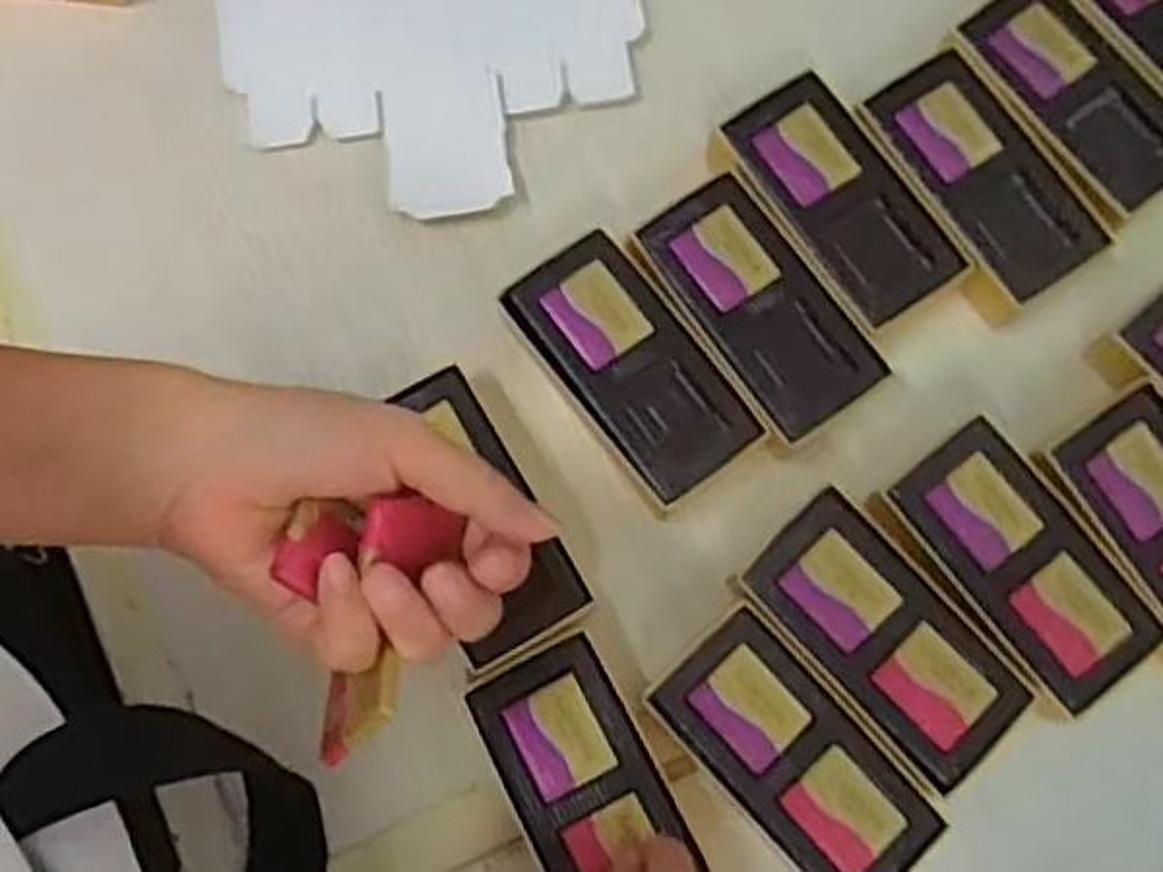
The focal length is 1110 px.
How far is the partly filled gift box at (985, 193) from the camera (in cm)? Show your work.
Endpoints: (899, 77), (1068, 274)
Actual span ≈ 11.3 cm
Span in the image = √((1068 − 899)² + (274 − 77)²) = 260 px
Depth = focal length × actual span ÷ span in the image = 1110 × 11.3 ÷ 260 = 48.2 cm
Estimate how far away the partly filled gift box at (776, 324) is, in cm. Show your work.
Endpoints: (675, 203), (841, 411)
Actual span ≈ 11.3 cm
Span in the image = √((841 − 675)² + (411 − 203)²) = 266 px
Depth = focal length × actual span ÷ span in the image = 1110 × 11.3 ÷ 266 = 47.2 cm
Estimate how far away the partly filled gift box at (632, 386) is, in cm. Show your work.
Endpoints: (546, 259), (716, 473)
Actual span ≈ 11.4 cm
Span in the image = √((716 − 546)² + (473 − 259)²) = 273 px
Depth = focal length × actual span ÷ span in the image = 1110 × 11.4 ÷ 273 = 46.4 cm
